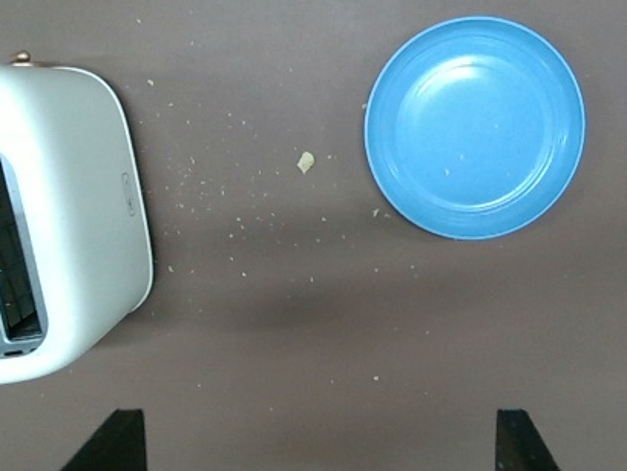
### To measure how far the toaster is from the gripper, holding the tape's zero end at the toaster, which way would the tape run as seen from the camera, right or left?
Right.

### Suppose a hand presses on the camera-view right side of the toaster and shoves it sideways; will the toaster go toward the gripper or away from the gripper?
Away from the gripper.

